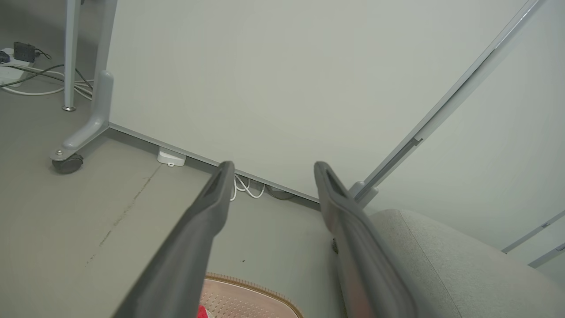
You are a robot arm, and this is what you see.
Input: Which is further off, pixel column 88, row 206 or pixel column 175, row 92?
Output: Pixel column 175, row 92
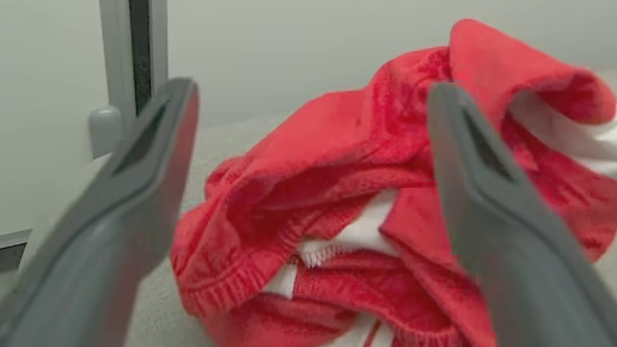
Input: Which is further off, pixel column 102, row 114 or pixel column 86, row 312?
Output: Pixel column 102, row 114
